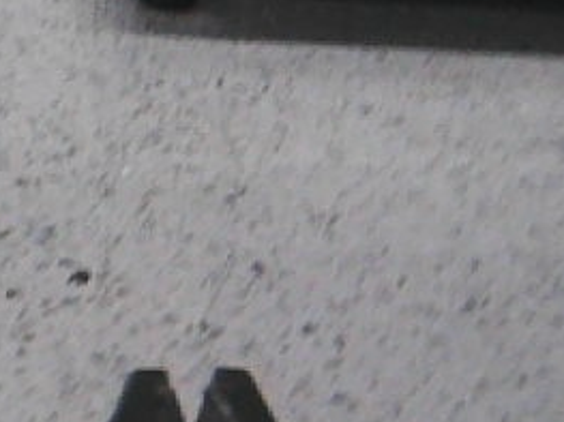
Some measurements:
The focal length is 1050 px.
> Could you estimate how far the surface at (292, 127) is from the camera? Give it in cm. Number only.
25.7
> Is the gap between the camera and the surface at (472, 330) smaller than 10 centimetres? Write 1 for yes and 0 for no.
0
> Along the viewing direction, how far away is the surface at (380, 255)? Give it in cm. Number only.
22.3
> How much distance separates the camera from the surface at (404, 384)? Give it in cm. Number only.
19.6
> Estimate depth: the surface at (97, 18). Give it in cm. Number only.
28.8
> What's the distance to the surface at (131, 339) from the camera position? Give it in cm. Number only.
19.5
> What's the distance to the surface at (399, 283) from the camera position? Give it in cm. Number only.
21.7
